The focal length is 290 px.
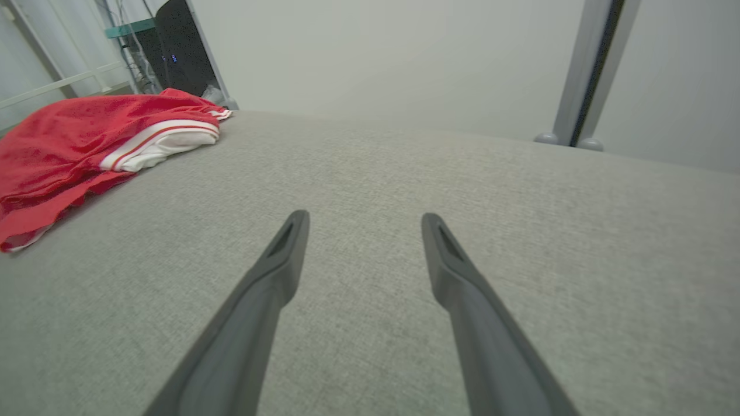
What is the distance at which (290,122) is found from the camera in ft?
1.345

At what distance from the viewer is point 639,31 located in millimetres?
375

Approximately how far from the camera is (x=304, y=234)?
98mm

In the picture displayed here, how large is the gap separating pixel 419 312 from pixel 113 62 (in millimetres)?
3296

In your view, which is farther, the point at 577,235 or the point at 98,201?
the point at 98,201

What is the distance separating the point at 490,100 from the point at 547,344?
514 mm

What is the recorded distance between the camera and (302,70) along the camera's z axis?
73.9cm

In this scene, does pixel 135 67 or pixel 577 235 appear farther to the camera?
pixel 135 67

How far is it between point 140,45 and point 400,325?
2.166 metres

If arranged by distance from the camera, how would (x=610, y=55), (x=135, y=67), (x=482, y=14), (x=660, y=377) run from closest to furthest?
(x=660, y=377) → (x=610, y=55) → (x=482, y=14) → (x=135, y=67)

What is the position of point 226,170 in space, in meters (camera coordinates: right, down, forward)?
(-0.151, -0.040, 0.297)

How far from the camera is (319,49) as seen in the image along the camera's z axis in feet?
2.207

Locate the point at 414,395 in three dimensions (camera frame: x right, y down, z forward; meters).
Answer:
(0.018, 0.078, 0.118)

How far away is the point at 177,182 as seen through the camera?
29.2cm

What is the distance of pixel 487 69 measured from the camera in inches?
20.04

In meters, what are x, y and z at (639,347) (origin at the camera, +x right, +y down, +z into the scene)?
(0.116, 0.061, 0.119)

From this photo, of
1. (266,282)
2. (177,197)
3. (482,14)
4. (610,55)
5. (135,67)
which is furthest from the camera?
(135,67)

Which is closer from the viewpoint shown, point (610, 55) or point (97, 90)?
point (610, 55)

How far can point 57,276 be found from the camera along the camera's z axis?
0.209 m

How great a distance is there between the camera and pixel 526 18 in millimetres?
438

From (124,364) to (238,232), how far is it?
99 millimetres

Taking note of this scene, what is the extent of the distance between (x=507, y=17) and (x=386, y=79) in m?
0.257
